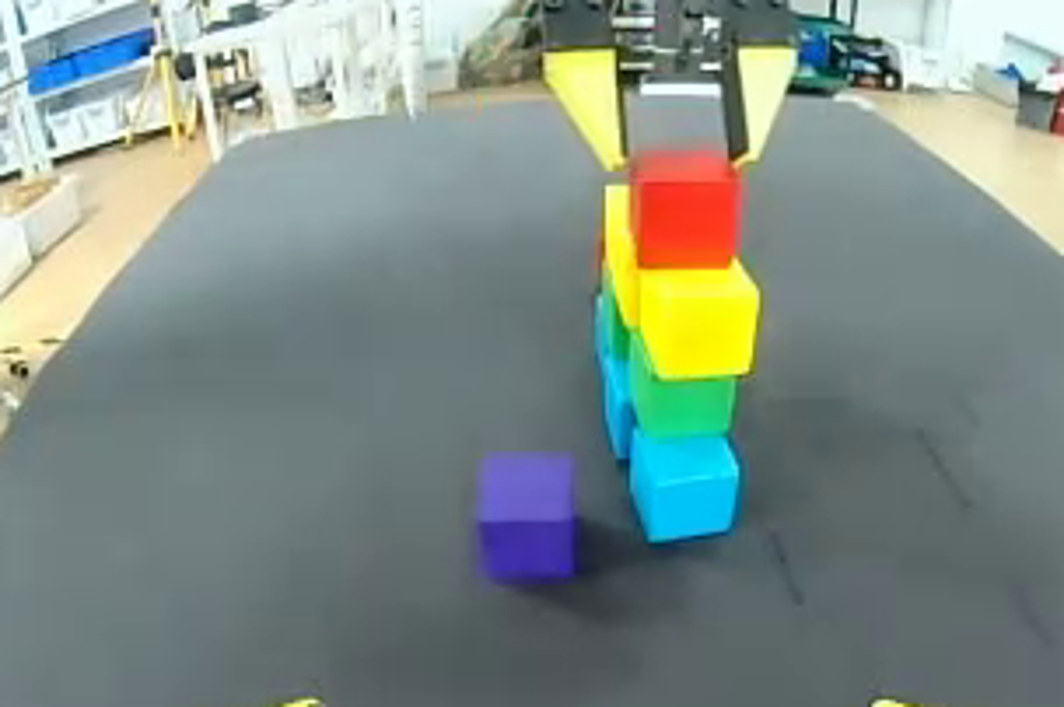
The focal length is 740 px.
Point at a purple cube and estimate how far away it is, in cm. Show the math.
Position in the image: (530, 516)
Edges: (528, 453), (528, 582)
Span in pixels = 582 - 453 = 129 px
True span ≈ 4.3 cm
Depth = focal length * true span / span in pixels = 740 * 4.3 / 129 = 24.7 cm
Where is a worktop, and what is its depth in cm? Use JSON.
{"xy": [1023, 516], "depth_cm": 26.7}
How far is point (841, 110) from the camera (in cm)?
70.1
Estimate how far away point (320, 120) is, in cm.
285.0
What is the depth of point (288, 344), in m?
0.353
